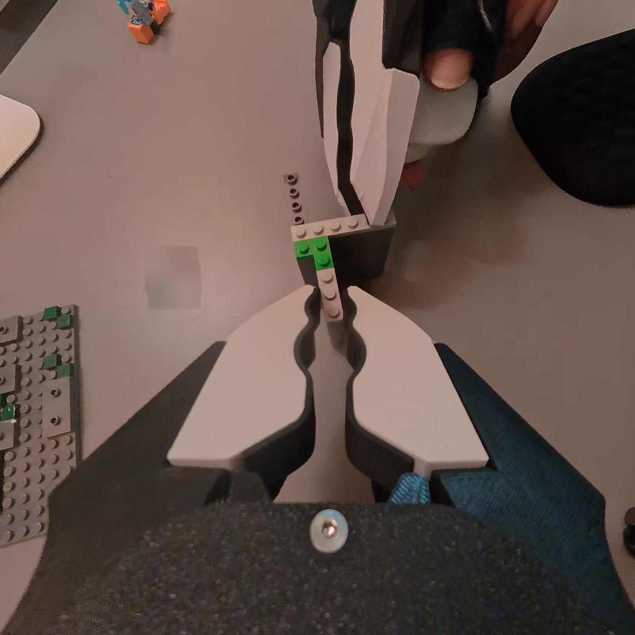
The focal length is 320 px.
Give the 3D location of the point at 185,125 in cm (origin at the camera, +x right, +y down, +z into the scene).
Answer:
(-10.2, -15.2, 25.4)

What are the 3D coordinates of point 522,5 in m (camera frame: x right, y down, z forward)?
(0.091, -0.137, 0.131)

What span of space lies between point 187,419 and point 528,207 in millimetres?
242

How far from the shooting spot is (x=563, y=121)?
0.664 feet

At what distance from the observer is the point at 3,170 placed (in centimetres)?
25.2

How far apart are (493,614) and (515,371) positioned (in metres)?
0.169

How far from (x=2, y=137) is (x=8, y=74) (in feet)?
0.248

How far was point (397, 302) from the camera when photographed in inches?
7.83

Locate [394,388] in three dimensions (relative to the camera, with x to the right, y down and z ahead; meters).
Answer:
(0.020, 0.018, 0.079)

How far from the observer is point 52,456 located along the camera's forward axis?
0.617ft

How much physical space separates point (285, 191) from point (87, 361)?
0.561ft

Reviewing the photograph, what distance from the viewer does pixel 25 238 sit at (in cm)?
23.8

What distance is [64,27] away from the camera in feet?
0.975

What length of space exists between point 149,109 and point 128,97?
0.080ft

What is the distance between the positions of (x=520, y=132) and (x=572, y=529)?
0.264 metres

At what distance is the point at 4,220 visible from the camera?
0.799ft

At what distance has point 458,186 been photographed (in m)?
0.216

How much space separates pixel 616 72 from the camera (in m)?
0.206
